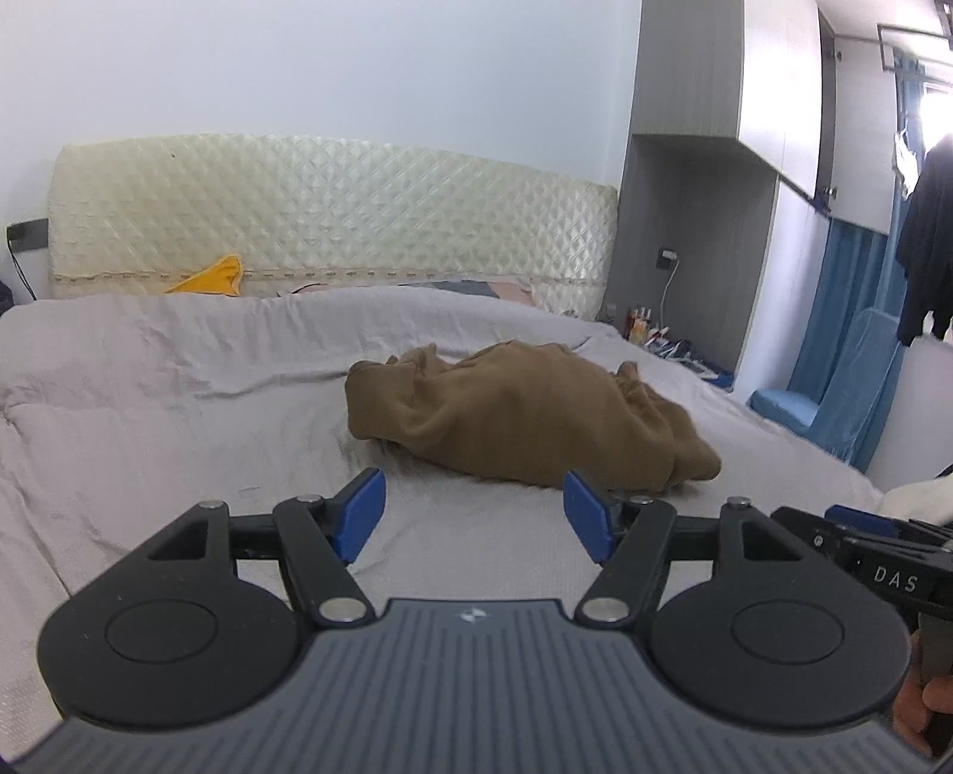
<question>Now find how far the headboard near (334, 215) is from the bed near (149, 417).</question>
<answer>74.8 centimetres</answer>
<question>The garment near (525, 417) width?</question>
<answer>20.8 centimetres</answer>
